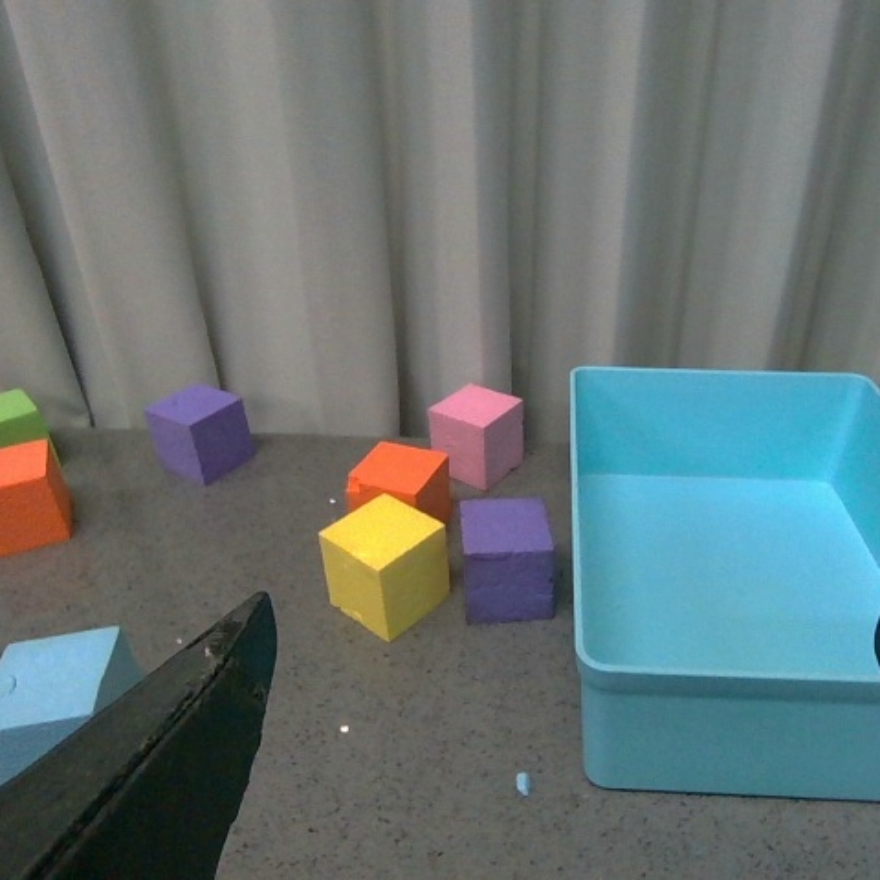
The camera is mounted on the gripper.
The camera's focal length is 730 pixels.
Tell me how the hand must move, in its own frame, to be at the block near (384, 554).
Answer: 3.2 inches to the left; 8.5 inches down; 11.2 inches forward
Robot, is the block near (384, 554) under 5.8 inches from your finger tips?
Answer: no
